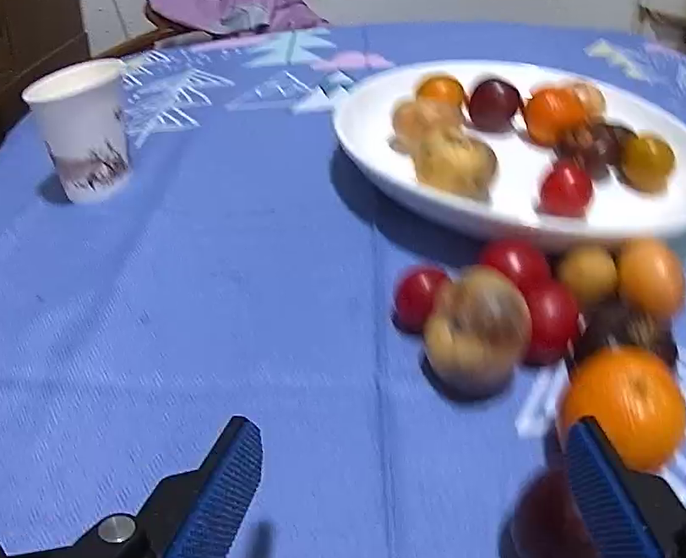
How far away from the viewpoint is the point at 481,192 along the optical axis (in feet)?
0.858

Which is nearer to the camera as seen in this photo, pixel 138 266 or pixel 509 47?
pixel 138 266

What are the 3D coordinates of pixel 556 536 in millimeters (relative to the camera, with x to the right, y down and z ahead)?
(57, 71, 122)

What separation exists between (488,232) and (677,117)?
35.4 centimetres

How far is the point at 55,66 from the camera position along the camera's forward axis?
1087mm

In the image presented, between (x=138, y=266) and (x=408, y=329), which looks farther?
(x=138, y=266)

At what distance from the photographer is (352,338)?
0.222 meters

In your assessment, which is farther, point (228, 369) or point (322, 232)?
point (322, 232)

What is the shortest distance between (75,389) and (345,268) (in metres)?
0.142

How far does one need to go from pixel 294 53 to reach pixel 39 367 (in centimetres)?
46.1

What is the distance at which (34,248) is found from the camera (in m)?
0.285

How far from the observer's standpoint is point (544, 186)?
0.260 metres

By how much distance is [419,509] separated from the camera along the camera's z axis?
0.519 feet

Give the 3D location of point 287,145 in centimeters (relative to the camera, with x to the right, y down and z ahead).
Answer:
(-4.2, -9.7, 37.1)

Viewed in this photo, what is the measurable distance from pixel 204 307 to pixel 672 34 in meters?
1.756

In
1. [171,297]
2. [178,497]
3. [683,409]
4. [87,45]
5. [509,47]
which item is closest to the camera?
[178,497]

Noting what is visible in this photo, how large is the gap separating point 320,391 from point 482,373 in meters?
0.063

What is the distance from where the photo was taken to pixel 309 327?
8.99 inches

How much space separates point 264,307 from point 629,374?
15.9 centimetres

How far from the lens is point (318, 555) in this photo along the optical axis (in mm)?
147

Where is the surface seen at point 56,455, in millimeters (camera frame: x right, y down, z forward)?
(-117, 68, 177)

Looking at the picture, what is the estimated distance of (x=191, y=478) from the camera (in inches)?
3.54

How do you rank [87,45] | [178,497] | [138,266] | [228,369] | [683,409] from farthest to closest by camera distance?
[87,45] > [138,266] > [228,369] > [683,409] > [178,497]
